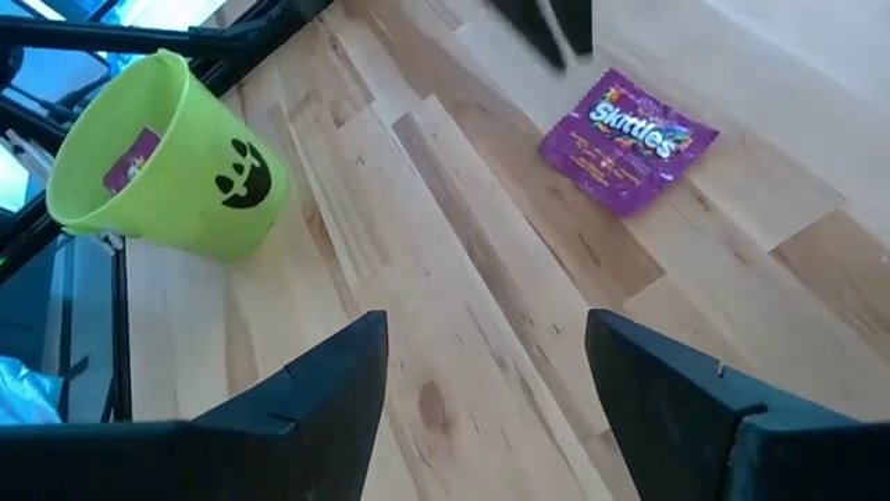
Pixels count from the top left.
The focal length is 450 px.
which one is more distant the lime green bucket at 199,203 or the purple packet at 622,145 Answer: The lime green bucket
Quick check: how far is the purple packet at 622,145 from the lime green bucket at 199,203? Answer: 29.8 cm
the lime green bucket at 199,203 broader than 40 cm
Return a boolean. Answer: False
